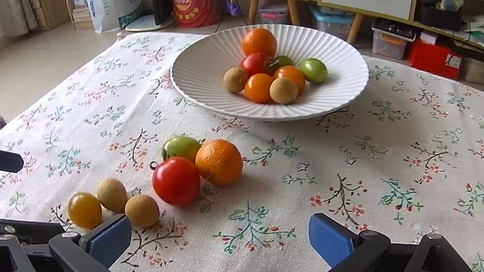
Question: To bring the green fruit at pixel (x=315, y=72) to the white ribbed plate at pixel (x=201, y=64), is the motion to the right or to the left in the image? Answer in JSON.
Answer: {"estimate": "left"}

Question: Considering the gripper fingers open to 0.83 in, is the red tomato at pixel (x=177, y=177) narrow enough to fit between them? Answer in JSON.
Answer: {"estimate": false}

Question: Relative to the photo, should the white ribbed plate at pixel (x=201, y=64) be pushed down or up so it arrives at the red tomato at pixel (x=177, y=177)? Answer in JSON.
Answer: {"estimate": "down"}

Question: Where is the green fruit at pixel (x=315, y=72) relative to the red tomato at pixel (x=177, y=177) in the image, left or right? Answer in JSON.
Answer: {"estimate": "right"}

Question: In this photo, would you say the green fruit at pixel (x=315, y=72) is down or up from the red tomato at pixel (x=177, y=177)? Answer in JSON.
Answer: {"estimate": "up"}

